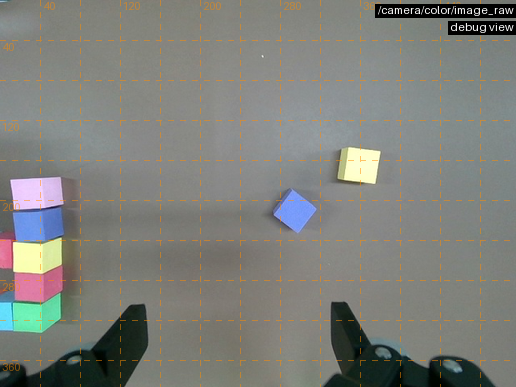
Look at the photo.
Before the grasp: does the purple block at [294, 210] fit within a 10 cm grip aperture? yep
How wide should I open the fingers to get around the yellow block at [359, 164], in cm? ~7.3 cm
